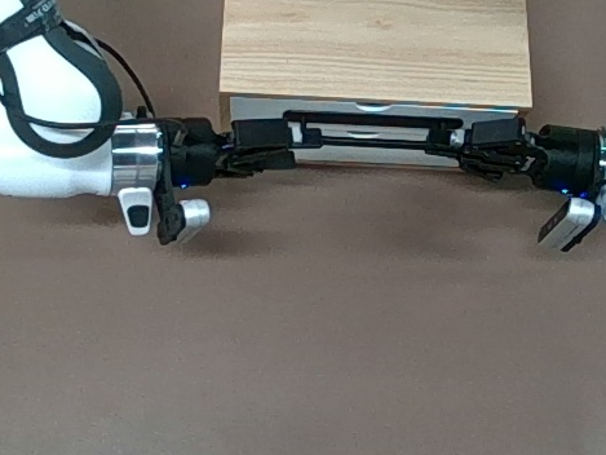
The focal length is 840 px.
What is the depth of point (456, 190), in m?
1.121
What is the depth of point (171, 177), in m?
0.874
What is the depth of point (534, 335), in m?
1.057
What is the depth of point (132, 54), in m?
1.191
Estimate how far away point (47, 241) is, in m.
1.102
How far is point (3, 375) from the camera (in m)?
1.043
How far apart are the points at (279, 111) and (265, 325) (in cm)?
27.7
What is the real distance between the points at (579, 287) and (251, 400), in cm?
44.4
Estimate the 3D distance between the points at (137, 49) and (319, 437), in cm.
58.0
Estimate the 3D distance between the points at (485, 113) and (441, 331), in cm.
29.0
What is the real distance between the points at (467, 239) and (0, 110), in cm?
61.7
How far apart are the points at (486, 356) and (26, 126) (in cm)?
64.5
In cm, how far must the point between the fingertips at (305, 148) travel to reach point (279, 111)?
5.5
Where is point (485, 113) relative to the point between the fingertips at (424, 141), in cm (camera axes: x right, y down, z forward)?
6.1, -3.0, -3.0
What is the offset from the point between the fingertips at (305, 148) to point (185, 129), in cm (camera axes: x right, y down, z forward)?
-13.2, -1.5, -6.9
